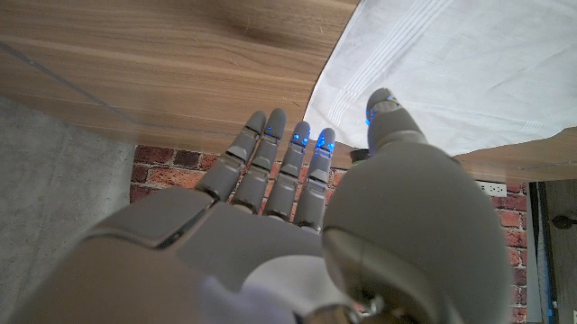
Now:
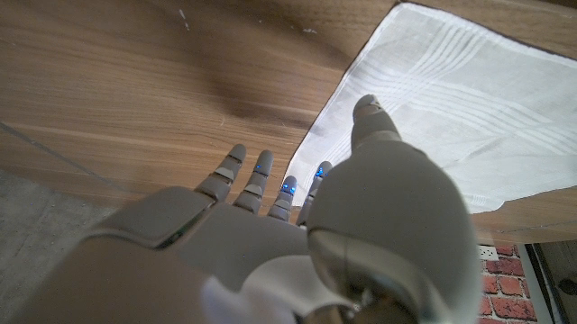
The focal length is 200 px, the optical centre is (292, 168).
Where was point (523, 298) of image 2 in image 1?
[519, 229]
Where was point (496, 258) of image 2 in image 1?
[504, 195]
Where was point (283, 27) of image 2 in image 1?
out of view
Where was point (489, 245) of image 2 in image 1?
[501, 182]
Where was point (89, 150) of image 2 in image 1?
[95, 73]
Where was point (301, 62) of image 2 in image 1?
out of view
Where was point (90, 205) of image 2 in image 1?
[105, 140]
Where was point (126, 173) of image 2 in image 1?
[137, 101]
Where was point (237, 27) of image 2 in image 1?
out of view
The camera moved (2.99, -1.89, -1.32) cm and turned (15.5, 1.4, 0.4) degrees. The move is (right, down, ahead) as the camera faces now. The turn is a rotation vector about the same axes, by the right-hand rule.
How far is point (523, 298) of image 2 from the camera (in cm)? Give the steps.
Match in image 1: (519, 229)
Lens distortion: small, but non-square pixels can throw off triangulation
Depth by eye ~ 77.7 cm
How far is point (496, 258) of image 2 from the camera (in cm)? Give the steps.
Match in image 1: (504, 195)
Lens distortion: small, but non-square pixels can throw off triangulation
Depth by eye ~ 74.3 cm
